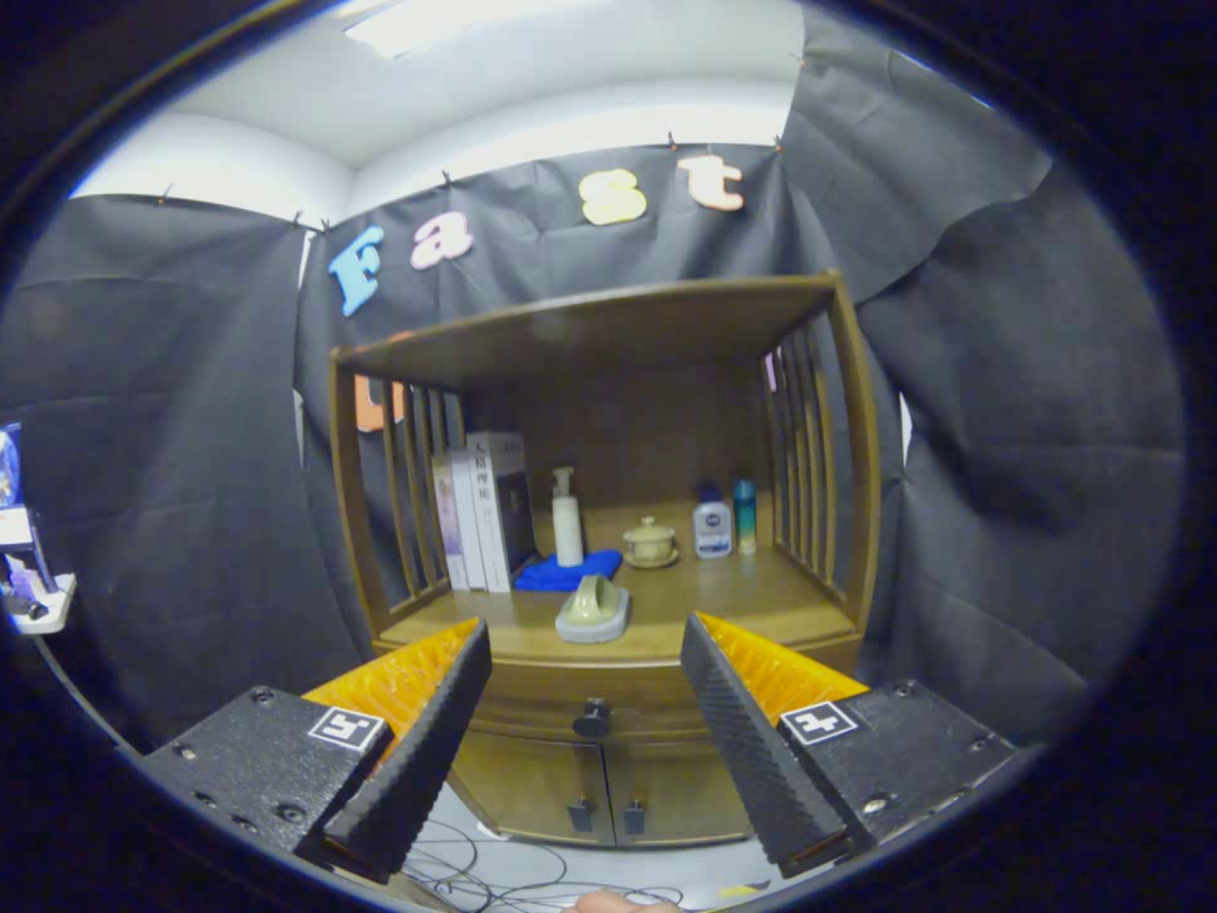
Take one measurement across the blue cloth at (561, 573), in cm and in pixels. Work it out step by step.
Actual span ~ 16.1 cm
Endpoints: (515, 579), (618, 567)
Span in the image = sqrt((618 - 515)**2 + (579 - 567)**2) = 104 px
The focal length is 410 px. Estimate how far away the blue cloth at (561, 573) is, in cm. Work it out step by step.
Distance from the camera = focal length * actual span / span in the image = 410 * 16.1 / 104 = 63.5 cm
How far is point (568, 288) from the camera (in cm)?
110.7
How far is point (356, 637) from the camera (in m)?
1.102
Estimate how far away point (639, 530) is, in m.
0.646
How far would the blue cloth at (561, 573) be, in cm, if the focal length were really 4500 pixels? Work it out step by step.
Distance from the camera = focal length * actual span / span in the image = 4500 * 16.1 / 104 = 696.6 cm
